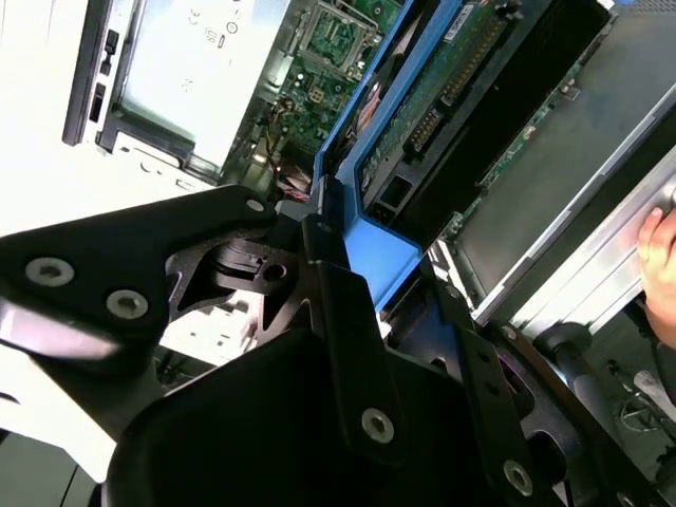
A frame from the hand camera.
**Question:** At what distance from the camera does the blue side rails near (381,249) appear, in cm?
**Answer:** Approx. 13.0 cm

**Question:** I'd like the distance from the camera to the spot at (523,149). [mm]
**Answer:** Approx. 430 mm

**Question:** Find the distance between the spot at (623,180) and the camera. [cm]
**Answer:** Approx. 28.3 cm

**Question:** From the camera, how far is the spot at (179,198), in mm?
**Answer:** Approx. 98 mm

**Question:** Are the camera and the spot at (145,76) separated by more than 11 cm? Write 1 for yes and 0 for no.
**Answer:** 1

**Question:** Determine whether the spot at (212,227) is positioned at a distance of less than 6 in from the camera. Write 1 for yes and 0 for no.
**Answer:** 1

